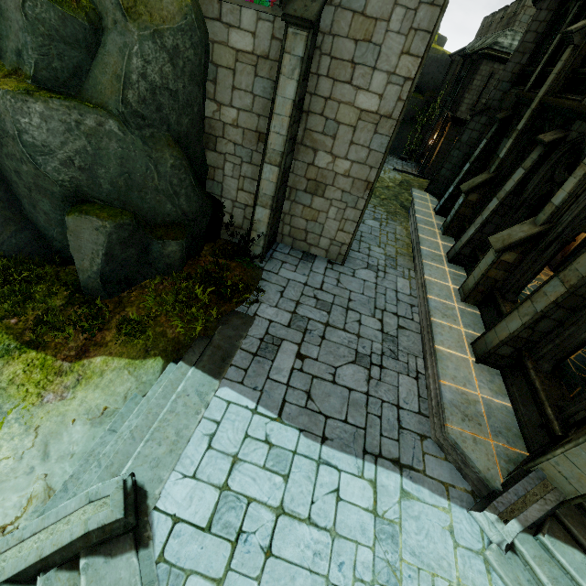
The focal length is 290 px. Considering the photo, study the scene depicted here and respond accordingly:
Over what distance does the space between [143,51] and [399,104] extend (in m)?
5.74

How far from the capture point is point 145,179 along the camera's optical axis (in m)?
6.57

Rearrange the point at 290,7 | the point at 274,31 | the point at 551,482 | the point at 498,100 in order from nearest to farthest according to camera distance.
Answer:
the point at 551,482 → the point at 290,7 → the point at 274,31 → the point at 498,100

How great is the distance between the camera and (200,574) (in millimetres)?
3928

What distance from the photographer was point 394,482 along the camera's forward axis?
5.30 m

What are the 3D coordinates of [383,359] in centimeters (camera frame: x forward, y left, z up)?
(745, -229, -169)

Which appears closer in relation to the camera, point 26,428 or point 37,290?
point 26,428

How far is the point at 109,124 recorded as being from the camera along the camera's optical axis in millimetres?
5793

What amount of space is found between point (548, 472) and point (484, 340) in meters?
3.27

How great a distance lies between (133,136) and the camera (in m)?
6.07

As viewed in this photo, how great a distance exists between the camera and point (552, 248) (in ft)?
24.9

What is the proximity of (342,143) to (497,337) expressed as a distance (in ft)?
21.3

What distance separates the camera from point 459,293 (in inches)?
393

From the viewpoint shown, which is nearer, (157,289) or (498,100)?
(157,289)

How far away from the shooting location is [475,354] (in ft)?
25.5

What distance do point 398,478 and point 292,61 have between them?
29.4 ft

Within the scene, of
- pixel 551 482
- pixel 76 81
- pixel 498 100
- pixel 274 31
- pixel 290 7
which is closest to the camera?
pixel 551 482

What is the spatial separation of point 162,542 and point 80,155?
22.6ft

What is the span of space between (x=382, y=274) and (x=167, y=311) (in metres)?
7.17

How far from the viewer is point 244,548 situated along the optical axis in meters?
4.21

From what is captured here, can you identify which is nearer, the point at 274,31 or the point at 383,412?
the point at 383,412

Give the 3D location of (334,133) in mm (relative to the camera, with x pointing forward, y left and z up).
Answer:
(8031, -1142, 4380)

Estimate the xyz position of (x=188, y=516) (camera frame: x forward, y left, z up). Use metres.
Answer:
(4.34, 1.55, -3.31)
